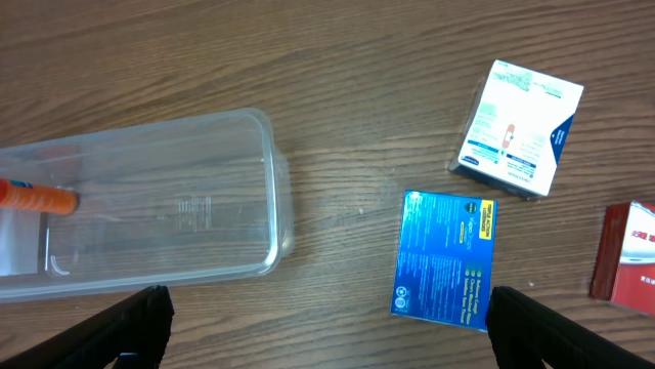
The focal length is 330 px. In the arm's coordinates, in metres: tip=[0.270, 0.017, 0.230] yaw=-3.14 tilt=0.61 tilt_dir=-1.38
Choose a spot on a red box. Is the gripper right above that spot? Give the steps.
Red box: at (624, 273)
Where the gripper would land: (356, 260)
Error right in the picture ≈ 0.221 m
Error up in the picture ≈ -0.005 m
Picture right, in the arm's axes = (cos(yaw), sin(yaw)) = (cos(-3.14), sin(-3.14)) = (-1.000, -0.002)
Picture up, in the arm's axes = (-sin(yaw), cos(yaw)) = (0.002, -1.000)
Move = error right × picture right + error up × picture up = 0.221 × (-1.000, -0.002) + (-0.005) × (0.002, -1.000) = (-0.221, 0.005) m
Target = tip + move = (0.270, 0.017) + (-0.221, 0.005) = (0.049, 0.022) m
Distance to move = √((-0.221)² + 0.005²) = 0.221 m
Lined up (within 0.02 m)? 0.221 ≥ 0.02, so no
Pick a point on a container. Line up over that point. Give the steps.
Container: at (180, 220)
Where the gripper would land: (356, 260)
Error right in the picture ≈ -0.194 m
Error up in the picture ≈ 0.038 m
Picture right, in the arm's axes = (cos(yaw), sin(yaw)) = (cos(-3.14), sin(-3.14)) = (-1.000, -0.002)
Picture up, in the arm's axes = (-sin(yaw), cos(yaw)) = (0.002, -1.000)
Move = error right × picture right + error up × picture up = -0.194 × (-1.000, -0.002) + 0.038 × (0.002, -1.000) = (0.194, -0.038) m
Target = tip + move = (0.270, 0.017) + (0.194, -0.038) = (0.464, -0.021) m
Distance to move = √(0.194² + (-0.038)²) = 0.198 m
Lined up before the move (within 0.02 m)? 0.198 ≥ 0.02, so no
